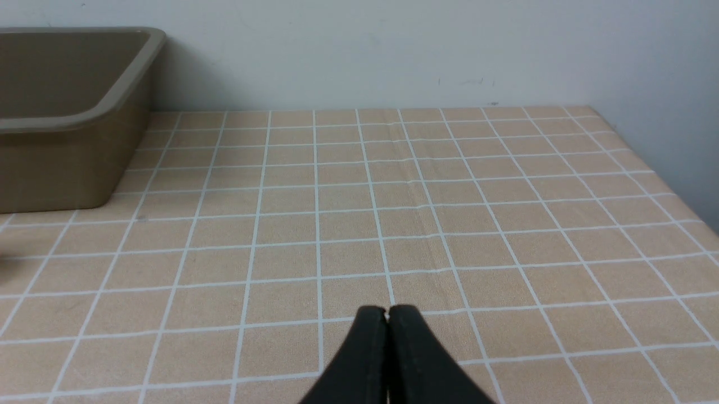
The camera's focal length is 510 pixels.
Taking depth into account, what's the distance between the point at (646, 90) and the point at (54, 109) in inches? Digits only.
25.5
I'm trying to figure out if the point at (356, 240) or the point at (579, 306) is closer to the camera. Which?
point at (579, 306)
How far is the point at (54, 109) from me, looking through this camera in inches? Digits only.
20.8
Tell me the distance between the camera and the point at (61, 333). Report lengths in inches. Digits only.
12.1
